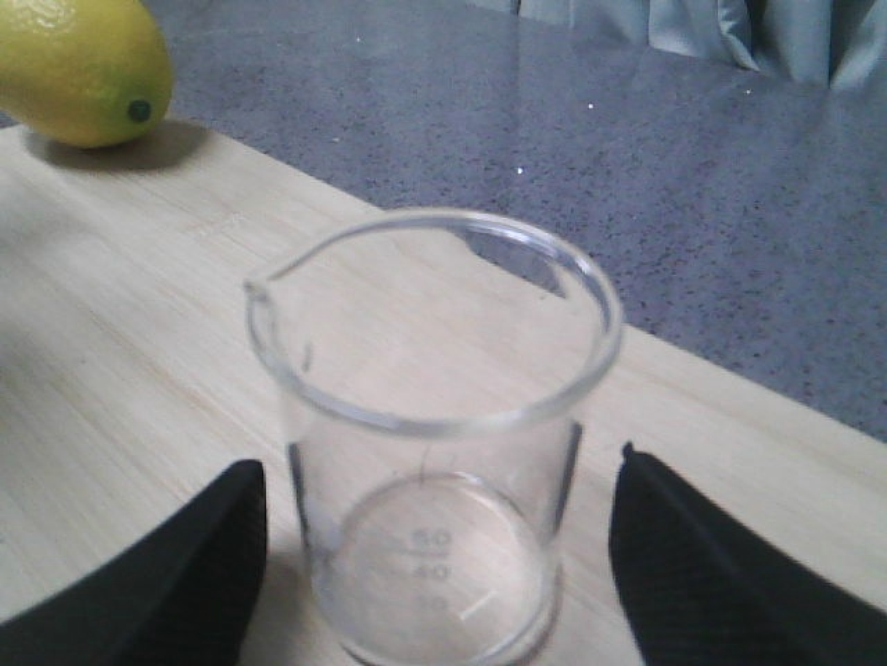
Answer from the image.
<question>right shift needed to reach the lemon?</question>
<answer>No</answer>
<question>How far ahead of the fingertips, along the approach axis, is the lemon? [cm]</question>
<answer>15.1</answer>
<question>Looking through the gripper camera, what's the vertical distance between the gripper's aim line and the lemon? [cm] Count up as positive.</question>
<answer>7.0</answer>
